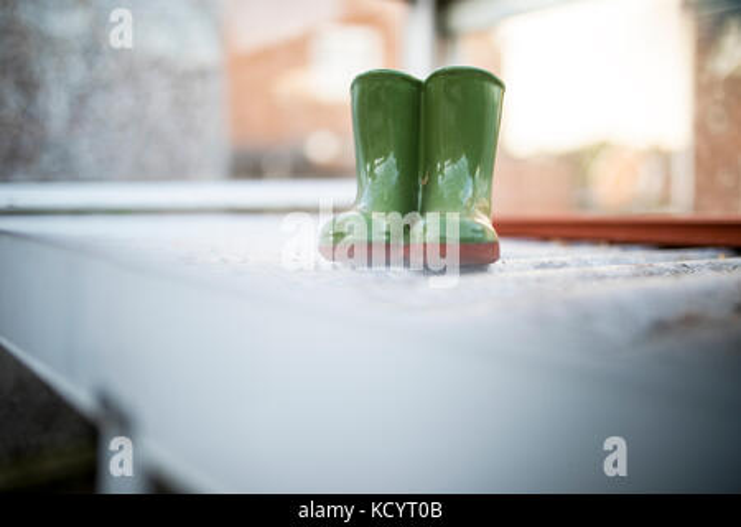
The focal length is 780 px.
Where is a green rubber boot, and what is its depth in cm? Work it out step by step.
Pixel: (460, 162)
Opposite edges: (460, 262), (461, 68)
Span in pixels = sqrt((461 - 460)**2 + (262 - 68)**2) = 194 px
True span ~ 14.1 cm
Depth = focal length * true span / span in pixels = 780 * 14.1 / 194 = 56.7 cm
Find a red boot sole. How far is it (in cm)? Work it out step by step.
Pixel: (407, 251)
Opposite edges: (320, 252), (498, 252)
Span in pixels = 498 - 320 = 178 px
True span ~ 12.2 cm
Depth = focal length * true span / span in pixels = 780 * 12.2 / 178 = 53.5 cm
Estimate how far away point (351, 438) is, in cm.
35.5
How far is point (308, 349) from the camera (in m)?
0.374
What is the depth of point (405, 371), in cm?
34.4
